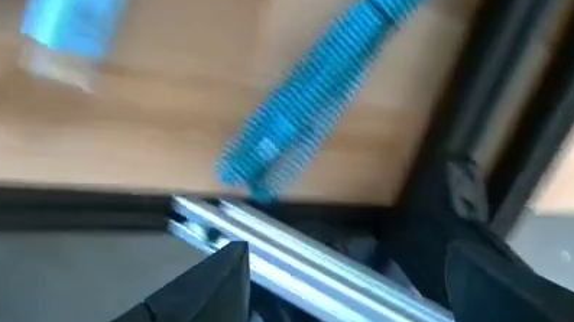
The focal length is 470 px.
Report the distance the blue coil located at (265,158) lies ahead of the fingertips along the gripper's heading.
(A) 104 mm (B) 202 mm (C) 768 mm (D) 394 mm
(A) 104 mm
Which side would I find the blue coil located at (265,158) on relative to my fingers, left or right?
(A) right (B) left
(B) left
